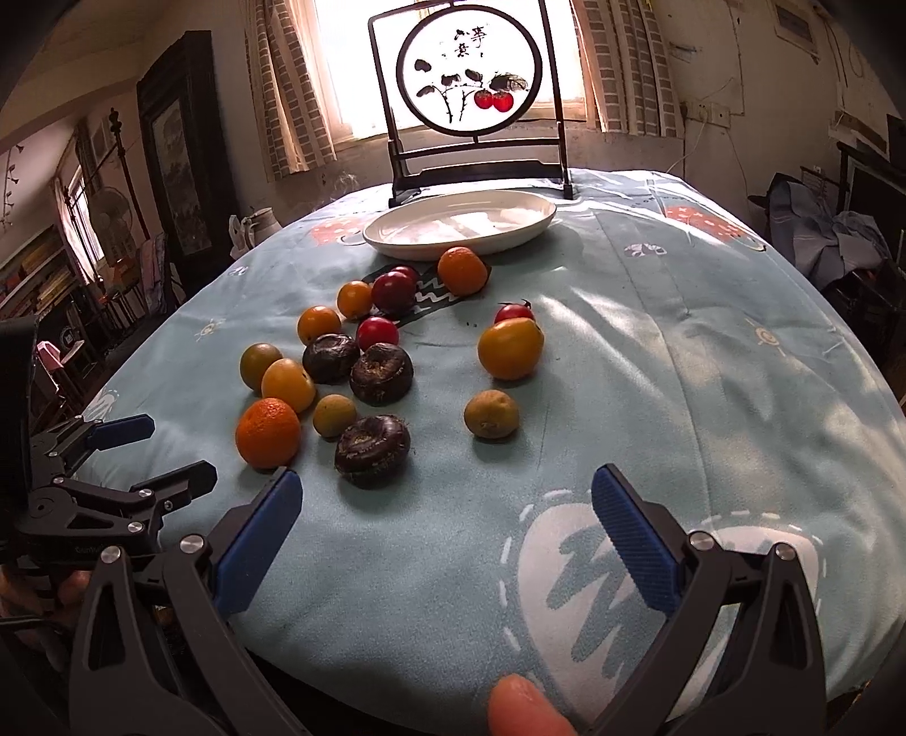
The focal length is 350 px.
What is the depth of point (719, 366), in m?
0.180
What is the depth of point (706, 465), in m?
0.137
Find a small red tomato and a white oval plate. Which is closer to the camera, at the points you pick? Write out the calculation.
Small red tomato: at (372, 330), depth: about 25.2 cm
White oval plate: at (492, 221), depth: about 46.3 cm
Compare the depths: 25.2 < 46.3
Closer to the camera: small red tomato
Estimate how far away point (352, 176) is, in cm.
120.4
